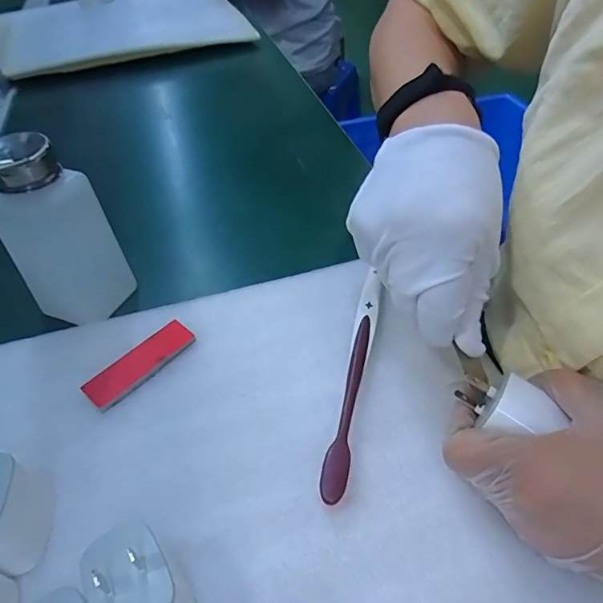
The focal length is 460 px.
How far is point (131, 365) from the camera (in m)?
0.297
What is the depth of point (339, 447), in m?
0.280
